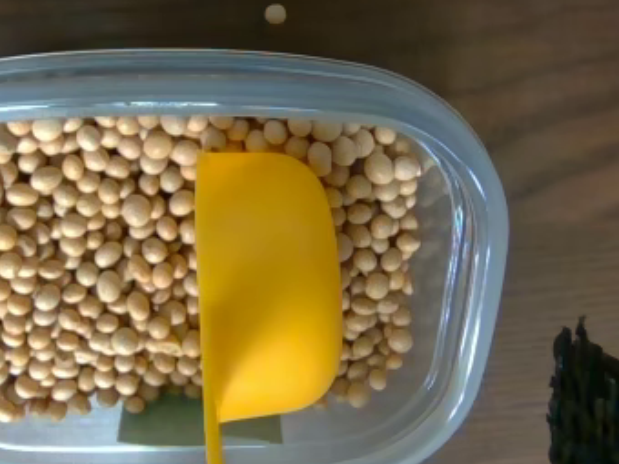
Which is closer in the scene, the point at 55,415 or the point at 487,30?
the point at 55,415

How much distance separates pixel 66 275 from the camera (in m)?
0.15

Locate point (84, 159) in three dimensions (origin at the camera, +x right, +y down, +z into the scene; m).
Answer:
(-0.054, -0.018, 0.137)

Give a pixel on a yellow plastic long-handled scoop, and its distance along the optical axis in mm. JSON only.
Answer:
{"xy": [268, 286], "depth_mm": 133}

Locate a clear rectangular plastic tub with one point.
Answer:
[457, 222]

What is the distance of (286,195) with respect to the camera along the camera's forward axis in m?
0.14

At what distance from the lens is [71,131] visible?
131mm

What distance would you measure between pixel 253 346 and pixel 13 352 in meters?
0.07

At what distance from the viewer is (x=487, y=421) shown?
269 mm

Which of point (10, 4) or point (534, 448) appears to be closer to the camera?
point (10, 4)

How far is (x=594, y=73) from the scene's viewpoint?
199mm

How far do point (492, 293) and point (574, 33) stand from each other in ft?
0.32

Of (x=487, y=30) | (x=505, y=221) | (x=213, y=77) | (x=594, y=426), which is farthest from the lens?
(x=487, y=30)

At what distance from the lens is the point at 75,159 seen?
0.14 meters

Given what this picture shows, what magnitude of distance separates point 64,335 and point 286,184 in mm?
75

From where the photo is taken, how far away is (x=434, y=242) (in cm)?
15.4

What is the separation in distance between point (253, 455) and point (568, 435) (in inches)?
3.99

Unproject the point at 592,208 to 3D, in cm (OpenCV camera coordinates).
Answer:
(10.0, -0.9, 22.4)

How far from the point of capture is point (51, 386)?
0.16m
